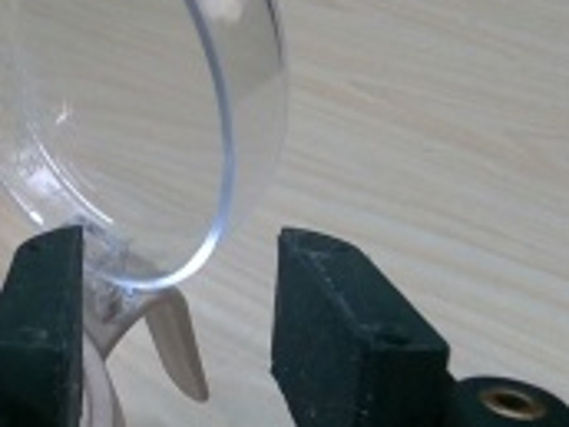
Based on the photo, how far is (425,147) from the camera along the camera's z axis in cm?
33.1

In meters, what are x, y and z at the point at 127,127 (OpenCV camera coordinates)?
(-0.032, -0.018, 0.146)

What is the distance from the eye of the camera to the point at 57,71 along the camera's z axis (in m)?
0.15

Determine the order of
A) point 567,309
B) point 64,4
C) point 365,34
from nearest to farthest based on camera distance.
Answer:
point 64,4 < point 567,309 < point 365,34

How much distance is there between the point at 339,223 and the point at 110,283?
16.8 cm

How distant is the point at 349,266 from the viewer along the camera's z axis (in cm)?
9.3

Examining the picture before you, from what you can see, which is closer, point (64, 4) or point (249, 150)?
point (249, 150)

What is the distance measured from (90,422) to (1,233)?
181 mm

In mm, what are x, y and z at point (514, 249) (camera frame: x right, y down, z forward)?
(82, 14, 291)

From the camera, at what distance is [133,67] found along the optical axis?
0.14 metres

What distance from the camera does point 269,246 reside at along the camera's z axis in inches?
11.42

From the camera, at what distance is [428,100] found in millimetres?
352

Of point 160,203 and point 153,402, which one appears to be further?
point 153,402

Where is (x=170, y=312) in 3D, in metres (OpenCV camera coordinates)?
(-0.028, 0.025, 0.177)

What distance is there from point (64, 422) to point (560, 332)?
8.89 inches

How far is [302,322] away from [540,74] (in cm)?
30.2

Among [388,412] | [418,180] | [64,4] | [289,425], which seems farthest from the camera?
[418,180]

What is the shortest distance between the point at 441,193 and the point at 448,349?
0.24m

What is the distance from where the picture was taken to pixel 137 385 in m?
0.24

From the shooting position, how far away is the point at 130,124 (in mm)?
145

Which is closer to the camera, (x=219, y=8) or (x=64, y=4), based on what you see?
(x=219, y=8)

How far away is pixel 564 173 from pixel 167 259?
228mm

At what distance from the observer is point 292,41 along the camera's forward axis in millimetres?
389
